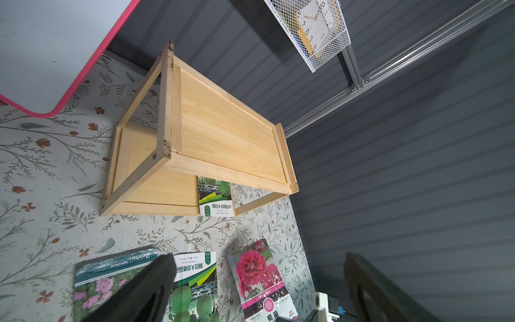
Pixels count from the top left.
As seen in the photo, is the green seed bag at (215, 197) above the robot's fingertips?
yes
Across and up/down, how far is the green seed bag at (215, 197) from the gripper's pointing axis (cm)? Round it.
left by 11; down by 21
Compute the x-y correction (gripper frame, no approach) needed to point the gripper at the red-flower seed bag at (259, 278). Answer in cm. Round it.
right by 1; down by 34
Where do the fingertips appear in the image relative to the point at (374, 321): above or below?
above
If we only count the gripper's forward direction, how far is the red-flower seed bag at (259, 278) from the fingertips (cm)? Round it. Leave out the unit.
20
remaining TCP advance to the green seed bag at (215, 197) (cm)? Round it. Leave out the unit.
32
